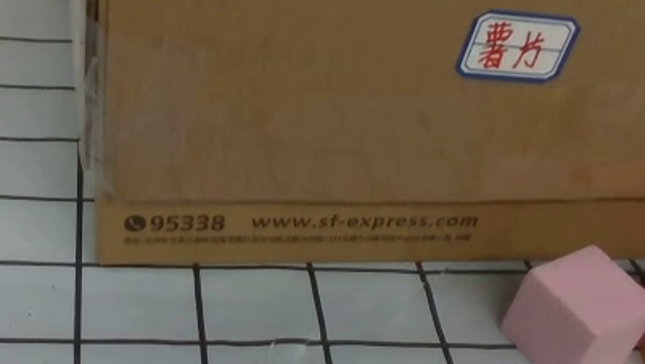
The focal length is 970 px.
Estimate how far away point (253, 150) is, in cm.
35.8
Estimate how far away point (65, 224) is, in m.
0.420
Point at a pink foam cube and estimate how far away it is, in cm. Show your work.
Position in the image: (578, 318)
Edge pixels: (532, 362), (623, 270)
Size in the image = √((623 − 532)² + (362 − 270)²) = 129 px
Actual size ≈ 4.8 cm
Distance from the camera = focal length × actual size ÷ size in the image = 970 × 4.8 ÷ 129 = 36.1 cm
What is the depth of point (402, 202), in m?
0.388
